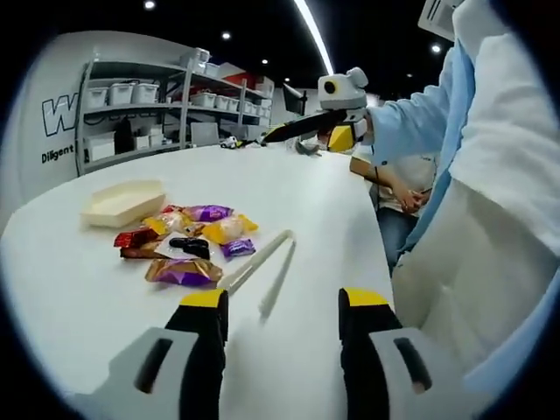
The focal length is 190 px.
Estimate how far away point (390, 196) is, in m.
0.848
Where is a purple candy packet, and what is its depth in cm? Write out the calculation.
Pixel: (240, 247)
Edges: (222, 252), (253, 244)
Size in the image = √((253 - 222)² + (252 - 244)²) = 32 px
Physical size ≈ 4.1 cm
Distance = focal length · physical size / size in the image = 190 · 4.1 / 32 = 24.3 cm
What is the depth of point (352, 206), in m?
0.433
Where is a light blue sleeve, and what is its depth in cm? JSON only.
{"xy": [409, 126], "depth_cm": 28.1}
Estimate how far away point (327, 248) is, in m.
0.260
